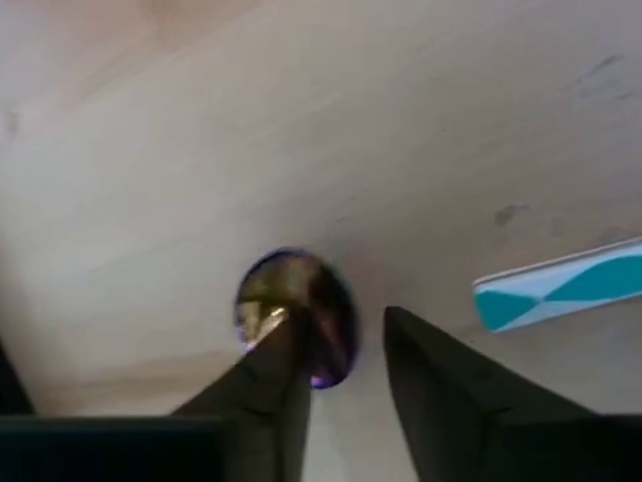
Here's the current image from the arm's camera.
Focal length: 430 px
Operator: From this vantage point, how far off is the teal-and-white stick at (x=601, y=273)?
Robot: 92 mm
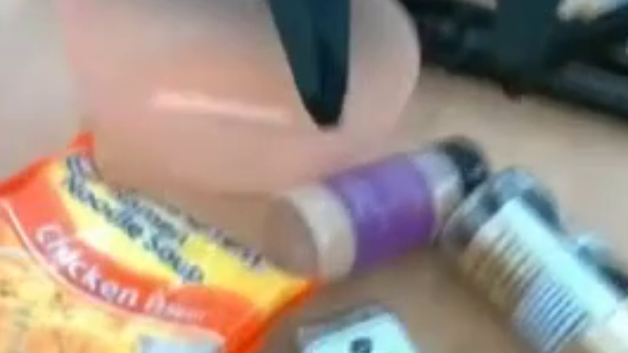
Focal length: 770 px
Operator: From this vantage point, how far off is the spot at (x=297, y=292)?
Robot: 327 mm
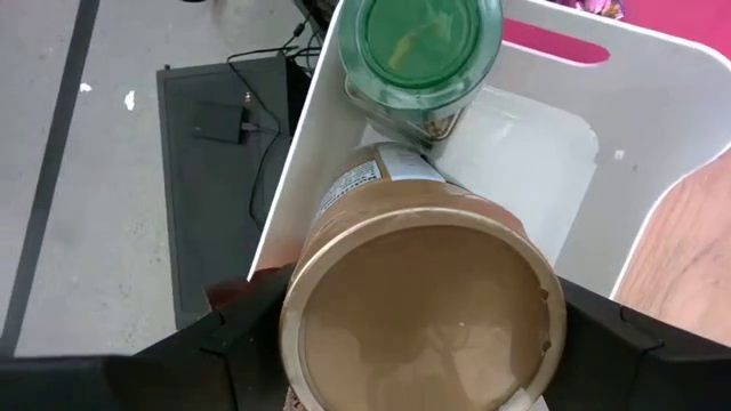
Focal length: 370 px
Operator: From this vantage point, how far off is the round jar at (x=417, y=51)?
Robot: 96 mm
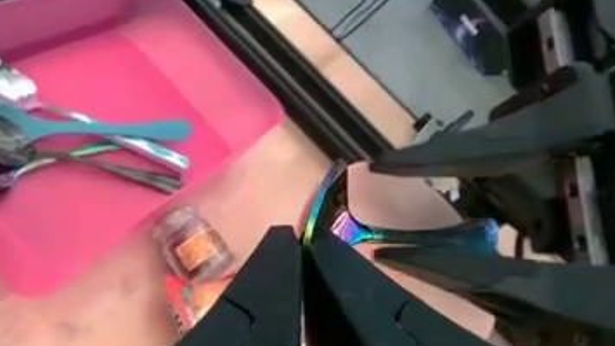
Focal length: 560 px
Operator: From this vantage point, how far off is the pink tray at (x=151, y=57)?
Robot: 506 mm
